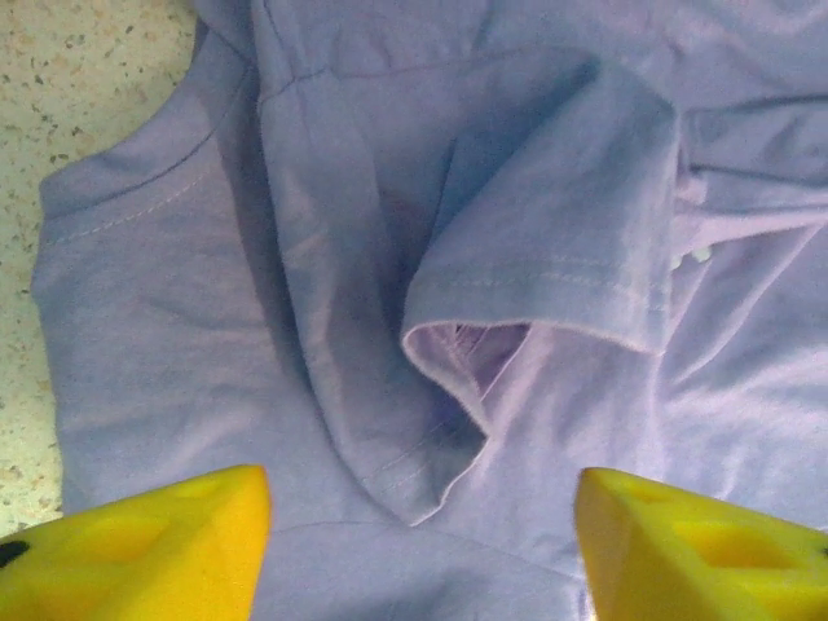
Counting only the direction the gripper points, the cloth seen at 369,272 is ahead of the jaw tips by 9.6 cm.
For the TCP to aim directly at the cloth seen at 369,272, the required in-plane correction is 1.9 cm left and 0.4 cm up.
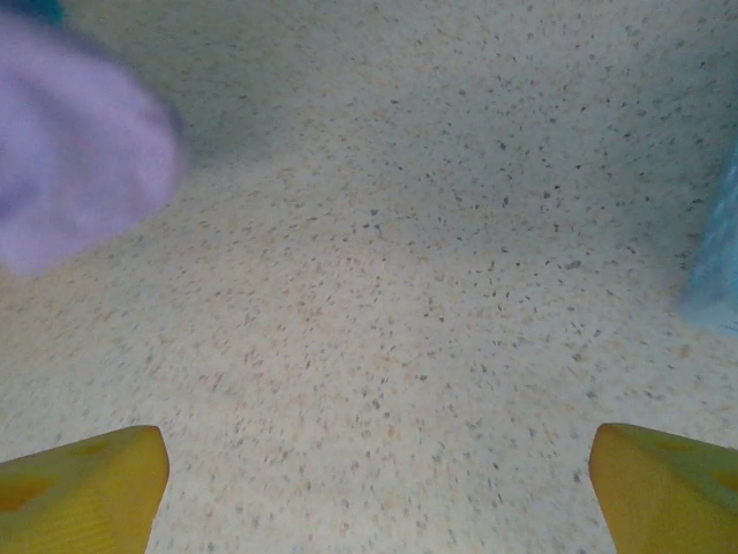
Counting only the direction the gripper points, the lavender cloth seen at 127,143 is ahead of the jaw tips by 12.0 cm.
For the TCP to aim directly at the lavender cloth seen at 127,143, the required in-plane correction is 10.1 cm left and 4.2 cm up.
